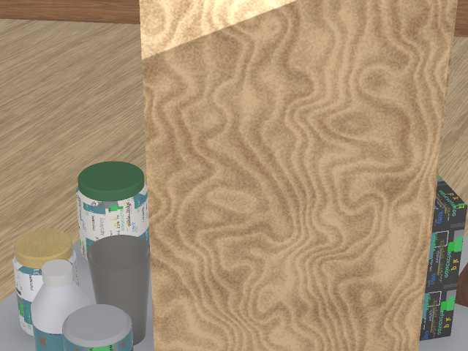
depth reading for the bottle near x=55, y=304: 99.2 cm
sensor-to-cup near x=122, y=281 distance: 106.7 cm
the jar near x=111, y=202 vs the spot at x=349, y=248 nearer: the spot at x=349, y=248
camera-to-spot at x=142, y=246 distance: 110.9 cm
depth of the spot at x=45, y=254: 108.4 cm
Distance (the bottle near x=55, y=304, the cup near x=122, y=281): 9.6 cm
